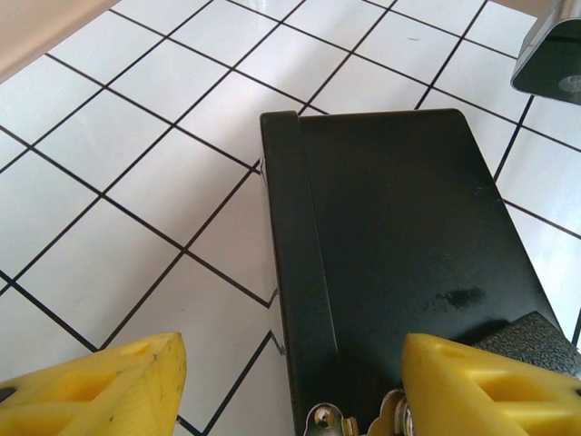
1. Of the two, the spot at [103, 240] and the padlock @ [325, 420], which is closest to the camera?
The nearer one is the padlock @ [325, 420].
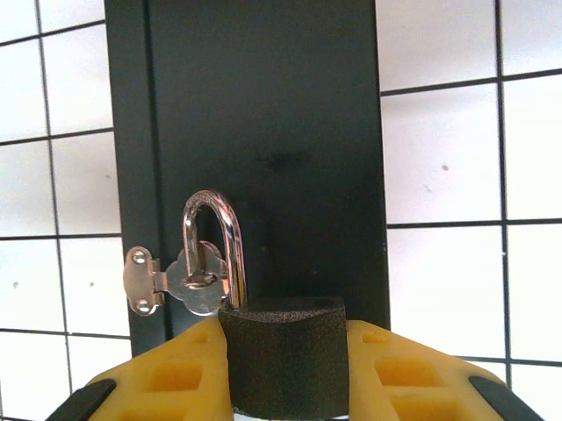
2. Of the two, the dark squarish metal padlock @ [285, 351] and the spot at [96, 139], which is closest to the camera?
The nearer one is the dark squarish metal padlock @ [285, 351].
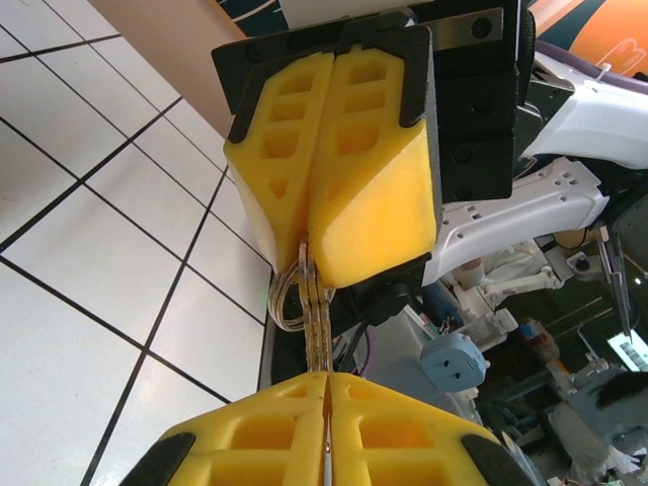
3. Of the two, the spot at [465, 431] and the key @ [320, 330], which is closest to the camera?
The nearer one is the spot at [465, 431].
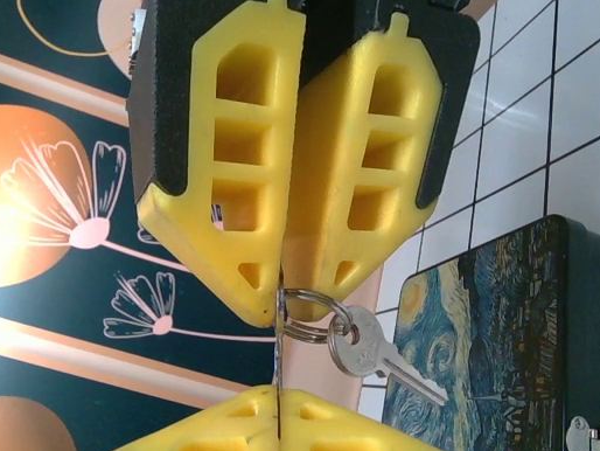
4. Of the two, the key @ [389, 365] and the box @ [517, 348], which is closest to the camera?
The nearer one is the key.
